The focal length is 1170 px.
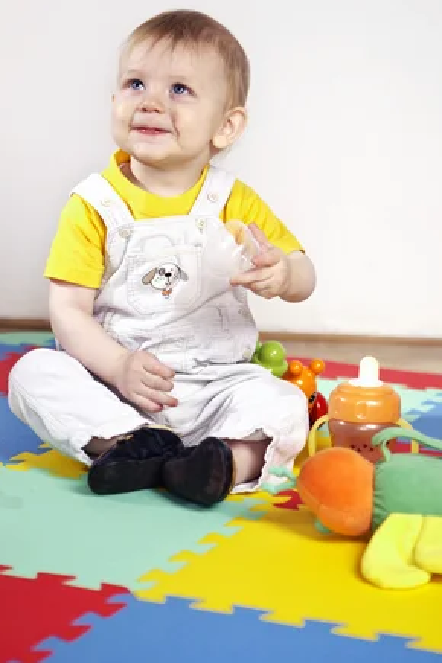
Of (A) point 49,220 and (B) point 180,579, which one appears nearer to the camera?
(B) point 180,579

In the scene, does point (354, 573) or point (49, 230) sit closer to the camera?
point (354, 573)

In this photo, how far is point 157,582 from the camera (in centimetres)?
101

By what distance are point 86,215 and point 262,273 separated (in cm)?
25

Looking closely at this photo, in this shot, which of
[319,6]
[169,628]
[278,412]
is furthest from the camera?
[319,6]

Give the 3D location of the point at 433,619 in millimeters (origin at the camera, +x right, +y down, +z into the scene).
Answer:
(172, 233, 947)

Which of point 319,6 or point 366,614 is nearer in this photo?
point 366,614

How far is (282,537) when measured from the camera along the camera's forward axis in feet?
3.73

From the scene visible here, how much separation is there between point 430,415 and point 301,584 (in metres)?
0.75

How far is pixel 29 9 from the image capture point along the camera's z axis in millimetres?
2377

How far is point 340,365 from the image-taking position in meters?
2.08

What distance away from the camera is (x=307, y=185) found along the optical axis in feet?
7.62

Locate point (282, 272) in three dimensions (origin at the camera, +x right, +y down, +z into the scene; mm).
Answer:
(71, -69, 1345)

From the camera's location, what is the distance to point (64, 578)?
3.33 feet

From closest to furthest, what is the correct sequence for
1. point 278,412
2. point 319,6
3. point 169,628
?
point 169,628, point 278,412, point 319,6

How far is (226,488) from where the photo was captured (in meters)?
1.22

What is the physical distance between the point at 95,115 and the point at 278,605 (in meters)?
1.58

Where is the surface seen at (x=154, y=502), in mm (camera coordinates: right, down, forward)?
(-71, 182, 1246)

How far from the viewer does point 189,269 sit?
4.71 feet

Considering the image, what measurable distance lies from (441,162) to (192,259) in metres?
0.99

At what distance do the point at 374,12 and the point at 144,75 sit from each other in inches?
38.5

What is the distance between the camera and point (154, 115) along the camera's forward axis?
1.40m

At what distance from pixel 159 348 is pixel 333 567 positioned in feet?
1.50
